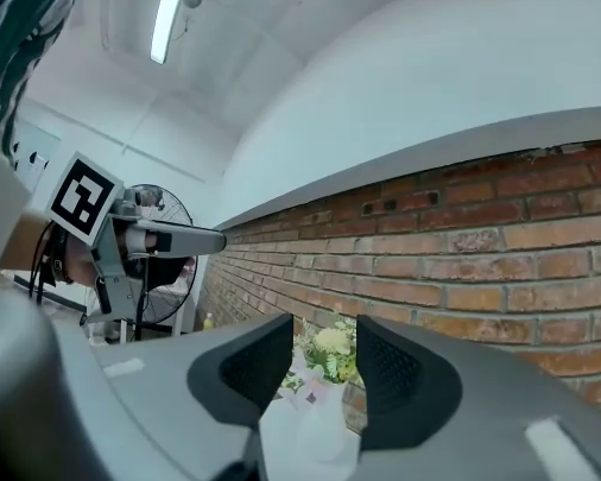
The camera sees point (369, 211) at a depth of 0.508 m.
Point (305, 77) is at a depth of 1.147 m.
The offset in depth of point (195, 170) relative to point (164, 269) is 2.241 m.
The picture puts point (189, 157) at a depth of 2.373 m.
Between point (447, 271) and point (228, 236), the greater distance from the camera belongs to point (228, 236).
